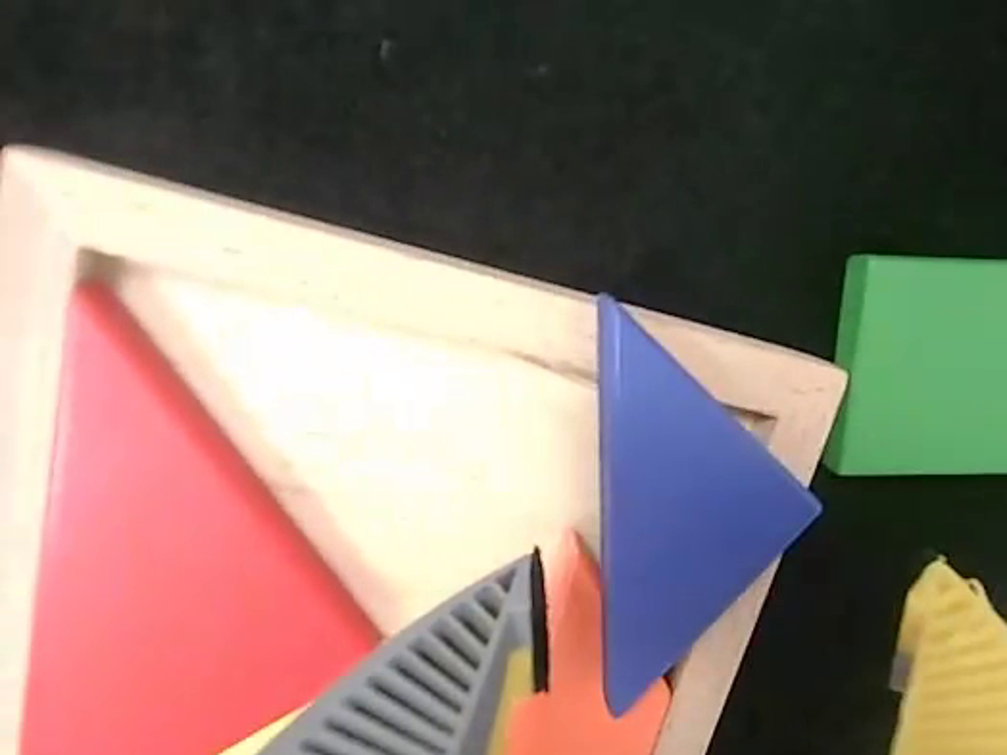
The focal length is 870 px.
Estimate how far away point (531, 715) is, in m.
0.151
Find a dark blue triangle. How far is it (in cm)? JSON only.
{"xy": [702, 508], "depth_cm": 12.4}
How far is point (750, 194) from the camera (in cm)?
13.7
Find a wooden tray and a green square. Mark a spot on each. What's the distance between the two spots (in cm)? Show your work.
Wooden tray: pixel (300, 325), depth ≈ 12.9 cm
Green square: pixel (946, 340), depth ≈ 14.1 cm
Offset in the image plane ≈ 10.0 cm
Depth offset = 14.1 - 12.9 = 1.2 cm
Total distance = √(offset in the image plane² + depth offset²) = √(10.0² + 1.2²) = 10.1 cm
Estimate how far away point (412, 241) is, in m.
0.130
